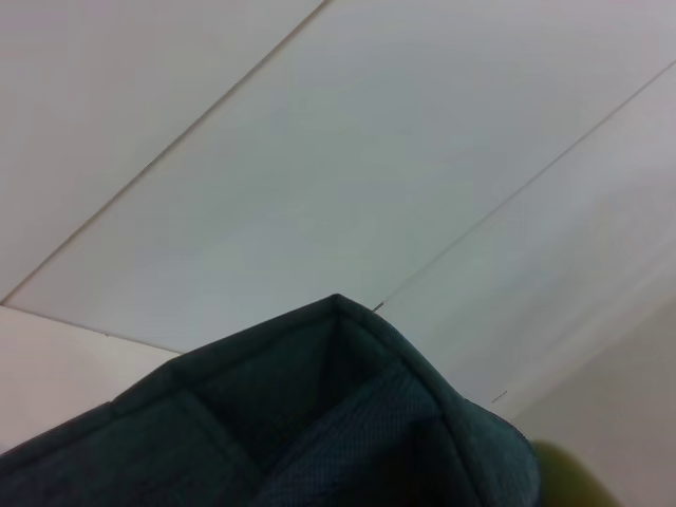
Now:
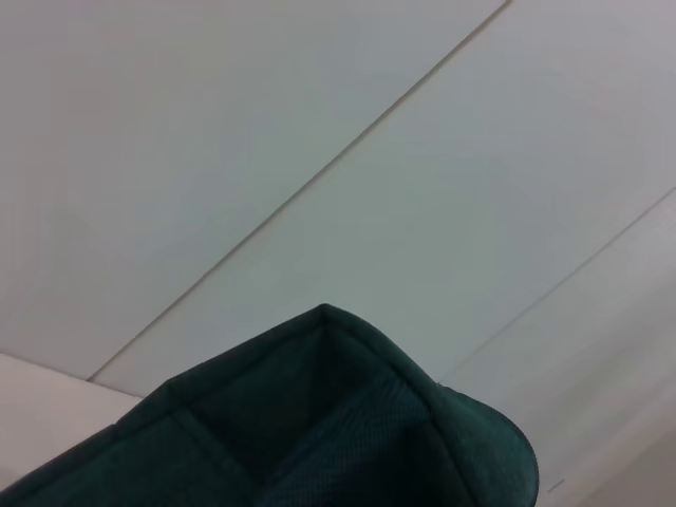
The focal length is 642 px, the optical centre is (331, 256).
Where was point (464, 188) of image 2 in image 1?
[405, 99]
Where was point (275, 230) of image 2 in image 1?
[197, 143]
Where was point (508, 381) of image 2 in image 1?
[453, 299]
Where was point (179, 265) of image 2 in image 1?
[90, 180]
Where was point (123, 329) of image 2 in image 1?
[33, 249]
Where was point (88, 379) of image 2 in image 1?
[0, 303]
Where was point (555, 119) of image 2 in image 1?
[503, 25]
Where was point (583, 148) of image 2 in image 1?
[532, 57]
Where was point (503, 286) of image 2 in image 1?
[447, 204]
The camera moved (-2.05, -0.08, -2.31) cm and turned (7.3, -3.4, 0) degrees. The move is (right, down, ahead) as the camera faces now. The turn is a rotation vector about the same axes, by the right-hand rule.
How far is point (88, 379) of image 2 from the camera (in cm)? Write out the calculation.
Match in image 1: (0, 303)
Lens distortion: small
Corrected for the turn = (0, 303) rotated by (-7.3, 3.4, 0) degrees = (42, 384)
Parallax in x = 42 − 88 = -46 px
Pixels from centre = 42 − 331 = -289 px
Depth = (focal length × move right − pixels from centre × move ahead) ÷ parallax = (642 × (-2.05) − (-289) × (-2.31)) ÷ (-46) = (-1316.1 − 667.59) ÷ (-46) = -1983.69 ÷ (-46) = 43.1 cm
